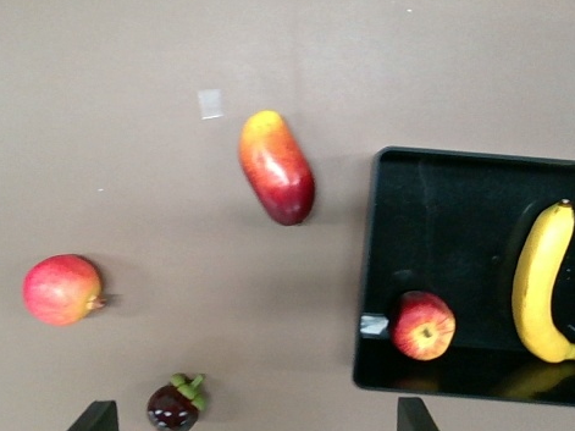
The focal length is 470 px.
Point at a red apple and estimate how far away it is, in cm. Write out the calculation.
Location: (421, 329)
Edge pixels: (410, 355), (436, 296)
Span in pixels = √((436 - 410)² + (355 - 296)²) = 64 px
Real span ≈ 6.9 cm
Depth = focal length × real span / span in pixels = 470 × 6.9 / 64 = 50.7 cm
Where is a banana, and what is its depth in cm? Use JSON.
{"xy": [551, 232], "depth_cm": 49.2}
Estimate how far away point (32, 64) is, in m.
0.51
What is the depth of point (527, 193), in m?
0.52
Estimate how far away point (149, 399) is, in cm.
56.0
